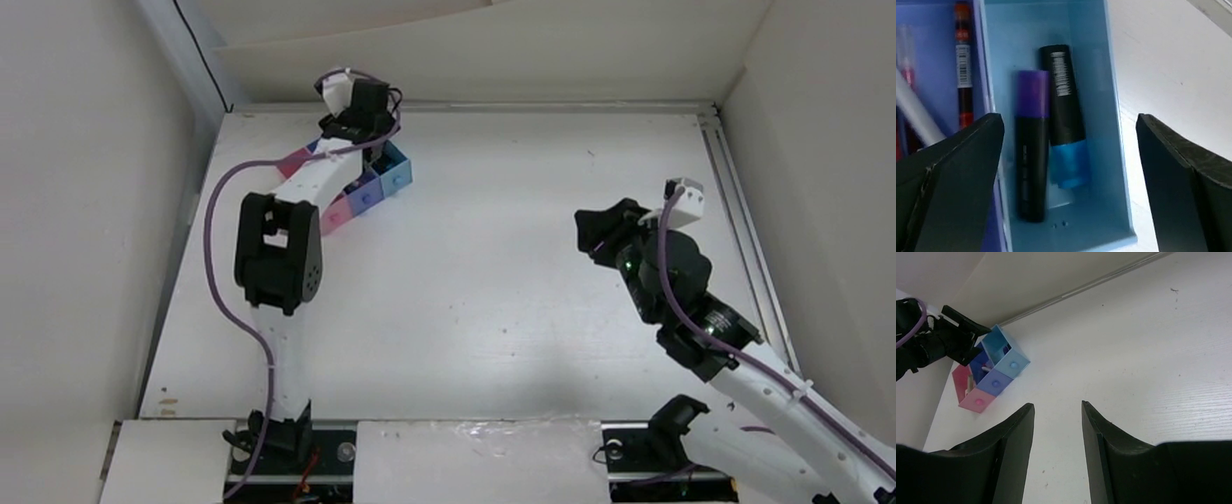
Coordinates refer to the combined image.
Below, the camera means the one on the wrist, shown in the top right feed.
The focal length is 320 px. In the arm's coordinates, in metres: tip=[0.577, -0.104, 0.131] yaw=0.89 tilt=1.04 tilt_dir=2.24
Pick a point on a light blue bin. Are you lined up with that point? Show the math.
Light blue bin: pixel (1100, 155)
Spot straight below the gripper: (1033, 120)
Error right in the picture: about 0.043 m
Error up in the picture: about -0.024 m
Picture right, in the arm's axes = (cos(yaw), sin(yaw)) = (cos(0.89), sin(0.89)) = (0.629, 0.777)
Picture up, in the arm's axes = (-sin(yaw), cos(yaw)) = (-0.777, 0.629)
Move = error right * picture right + error up * picture up = 0.043 * (0.629, 0.777) + (-0.024) * (-0.777, 0.629) = (0.046, 0.018) m
Goal = tip + move = (0.577, -0.104) + (0.046, 0.018) = (0.623, -0.086) m
Distance to move = sqrt(0.046^2 + 0.018^2) = 0.049 m
Lined up (within 0.02 m)? 0.049 >= 0.02, so no
